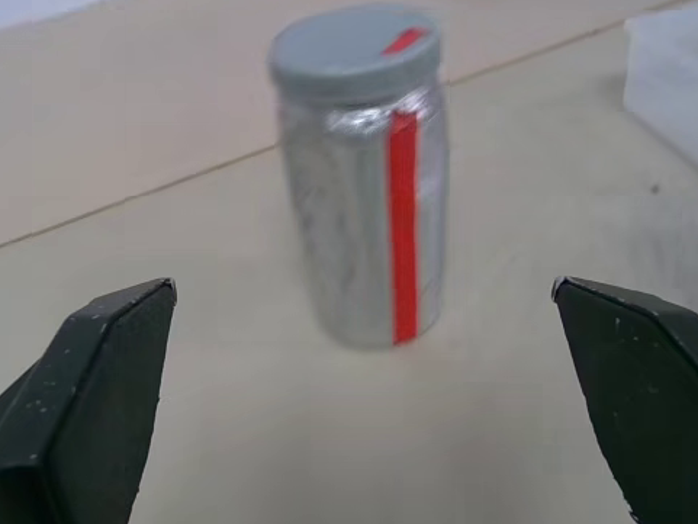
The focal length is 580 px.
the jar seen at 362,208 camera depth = 186 mm
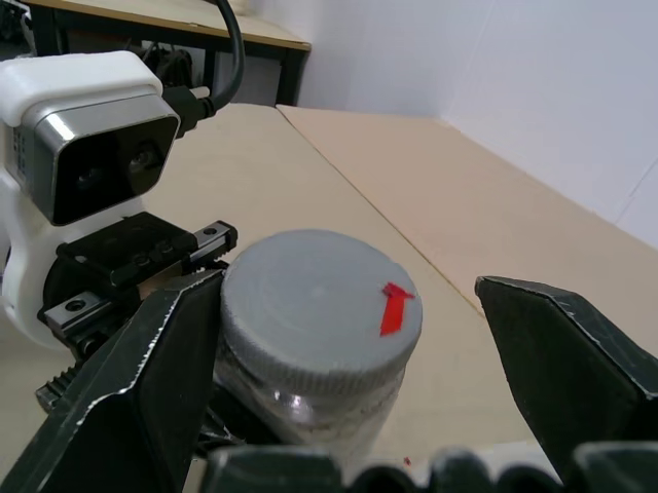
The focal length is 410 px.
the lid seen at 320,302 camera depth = 88 mm
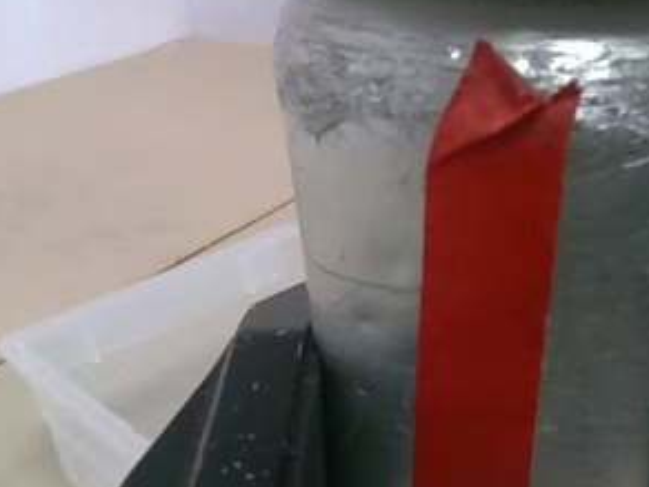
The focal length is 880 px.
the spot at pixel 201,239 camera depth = 419 mm
